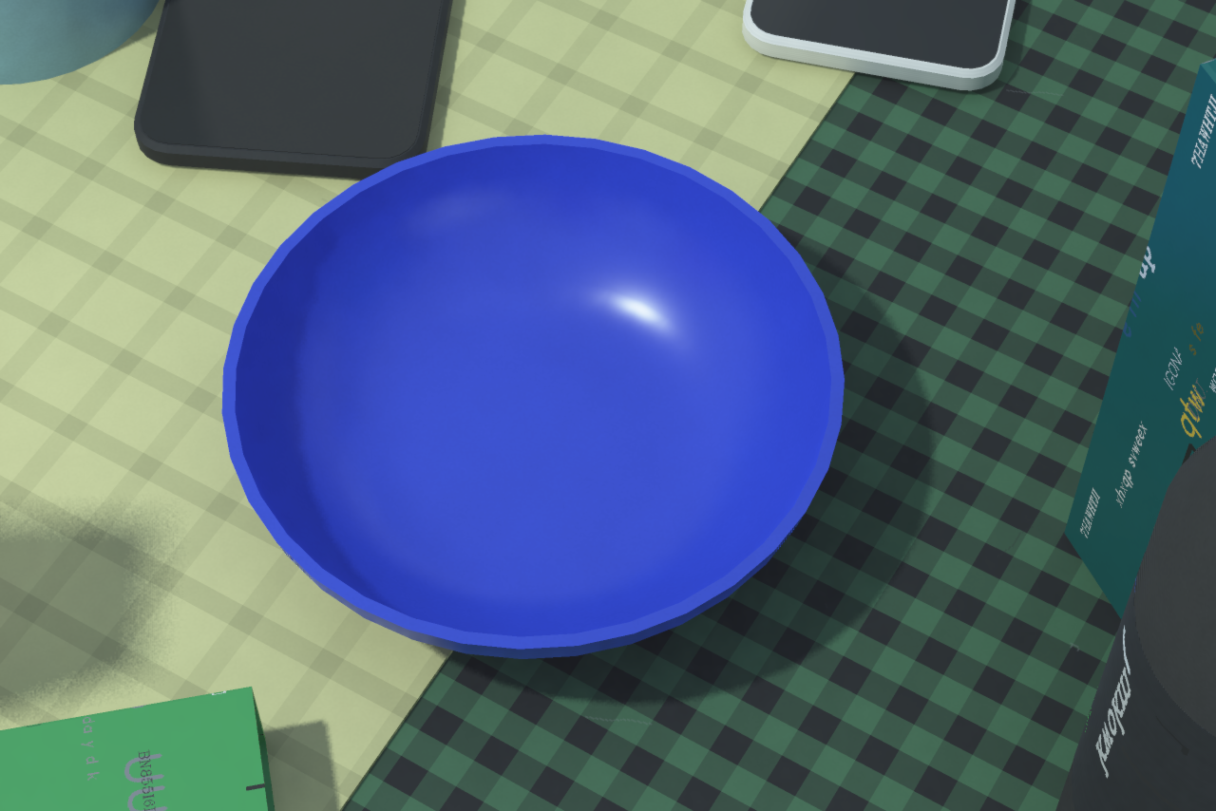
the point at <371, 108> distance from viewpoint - 65.6 centimeters.
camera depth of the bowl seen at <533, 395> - 61.0 centimeters.
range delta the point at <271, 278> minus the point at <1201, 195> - 11.7 centimeters.
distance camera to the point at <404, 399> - 60.9 centimeters.
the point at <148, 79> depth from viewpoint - 66.2 centimeters.
